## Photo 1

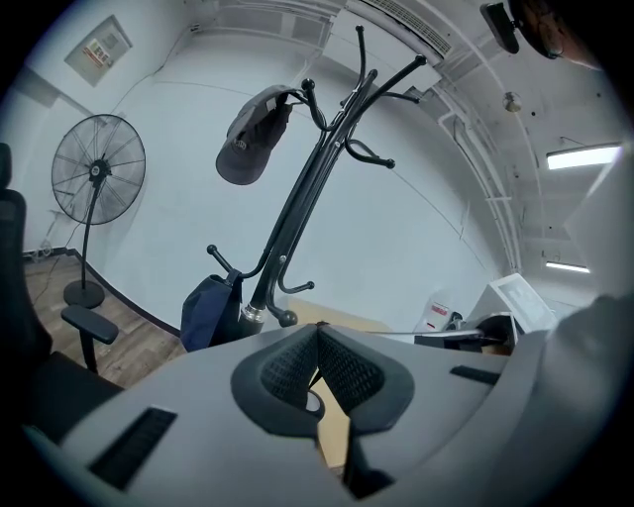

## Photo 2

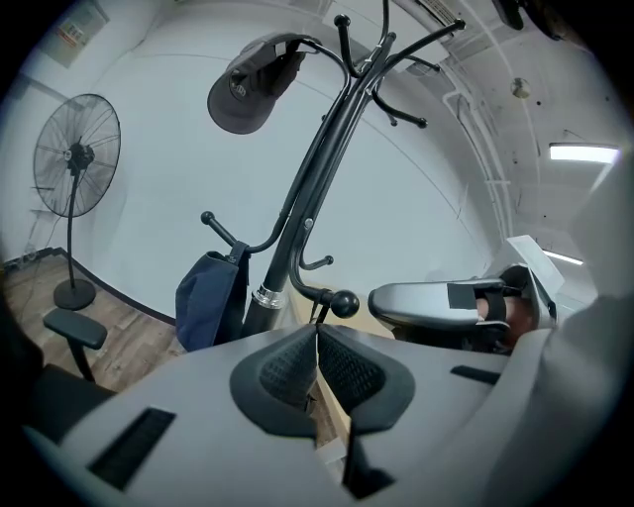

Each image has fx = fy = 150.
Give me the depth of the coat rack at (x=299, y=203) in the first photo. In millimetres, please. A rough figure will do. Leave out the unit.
278

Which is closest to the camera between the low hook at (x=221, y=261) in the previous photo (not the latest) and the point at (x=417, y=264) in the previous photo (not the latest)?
low hook at (x=221, y=261) in the previous photo (not the latest)

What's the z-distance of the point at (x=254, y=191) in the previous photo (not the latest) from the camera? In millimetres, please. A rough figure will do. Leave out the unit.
1046

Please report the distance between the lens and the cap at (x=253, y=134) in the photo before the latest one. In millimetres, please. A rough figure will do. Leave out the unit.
320

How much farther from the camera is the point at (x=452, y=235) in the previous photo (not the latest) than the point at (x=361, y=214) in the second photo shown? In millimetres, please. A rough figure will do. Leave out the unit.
458

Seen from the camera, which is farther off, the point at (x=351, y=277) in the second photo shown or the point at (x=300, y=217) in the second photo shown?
point at (x=351, y=277) in the second photo shown

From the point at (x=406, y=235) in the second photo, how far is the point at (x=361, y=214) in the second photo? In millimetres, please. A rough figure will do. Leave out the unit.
615

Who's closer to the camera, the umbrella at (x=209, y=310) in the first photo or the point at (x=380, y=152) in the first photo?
umbrella at (x=209, y=310) in the first photo

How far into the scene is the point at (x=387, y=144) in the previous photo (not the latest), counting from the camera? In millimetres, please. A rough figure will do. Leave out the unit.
1296

